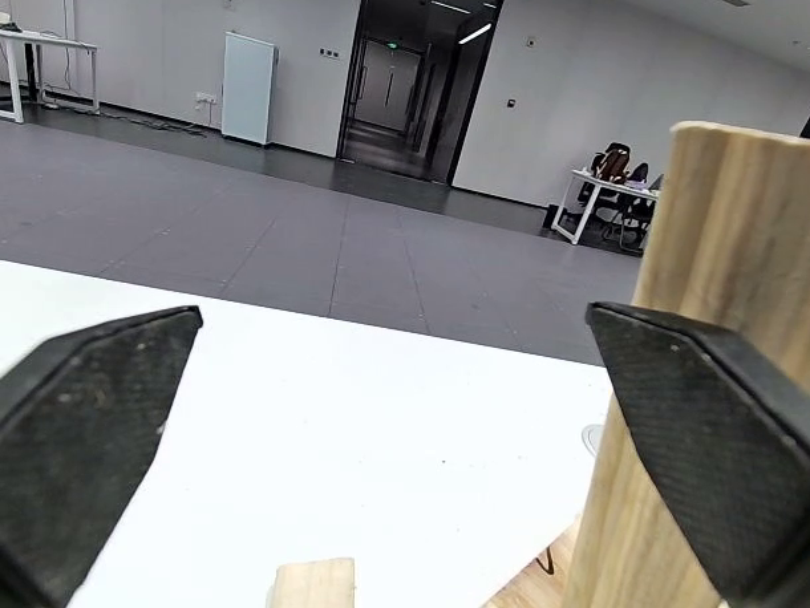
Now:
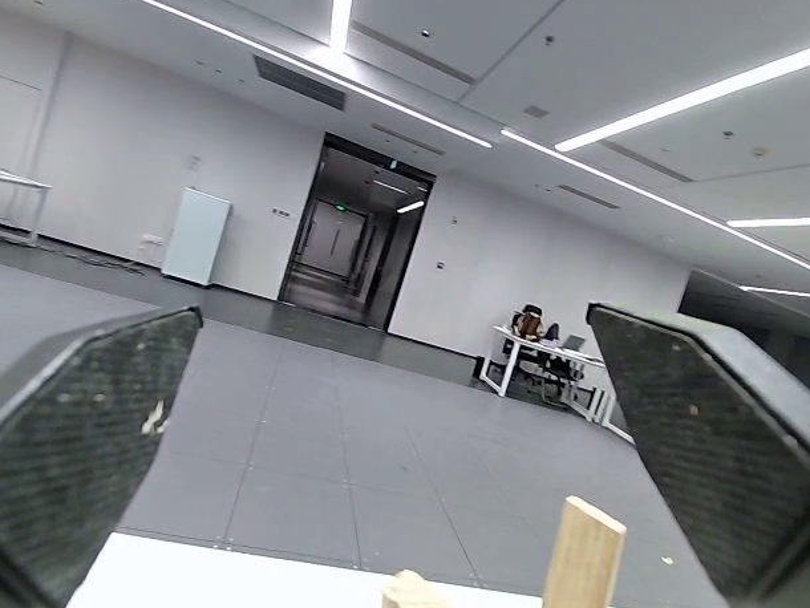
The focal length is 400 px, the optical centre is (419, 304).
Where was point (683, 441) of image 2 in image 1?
on the gripper
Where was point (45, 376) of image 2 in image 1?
on the gripper
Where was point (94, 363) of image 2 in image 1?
on the gripper
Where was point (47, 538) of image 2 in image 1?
on the gripper
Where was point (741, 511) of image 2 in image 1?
on the gripper
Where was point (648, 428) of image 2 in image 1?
on the gripper
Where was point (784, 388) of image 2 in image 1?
on the gripper
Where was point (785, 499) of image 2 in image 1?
on the gripper
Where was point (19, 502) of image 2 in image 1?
on the gripper
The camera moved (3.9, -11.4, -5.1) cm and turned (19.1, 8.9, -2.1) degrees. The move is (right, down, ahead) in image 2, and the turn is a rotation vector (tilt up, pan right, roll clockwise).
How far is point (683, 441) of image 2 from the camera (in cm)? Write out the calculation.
Same point in image 1: it moves with the camera, so can't triangulate
Depth ~ 6.5 cm
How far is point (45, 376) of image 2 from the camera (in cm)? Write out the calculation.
Same point in image 1: it moves with the camera, so can't triangulate
Depth ~ 5.3 cm
